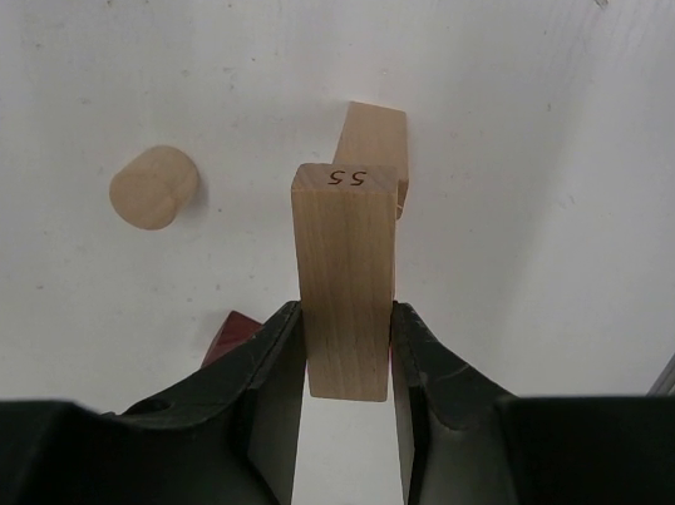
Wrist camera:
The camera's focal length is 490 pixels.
Operator: The small round pale block at (157, 183) width?
A: 5.8 cm
B: 2.8 cm
C: 1.3 cm
Robot: B
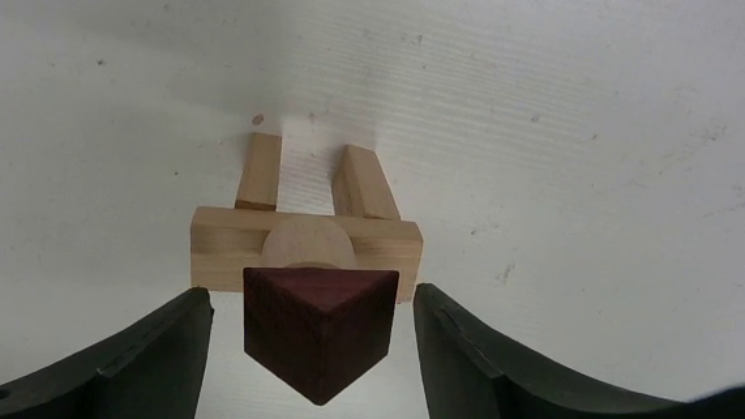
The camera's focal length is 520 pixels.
Operator: The dark red-brown block at (317, 324) width?
A: 0.8 cm
B: 8.6 cm
C: 1.8 cm
D: 3.9 cm
Robot: D
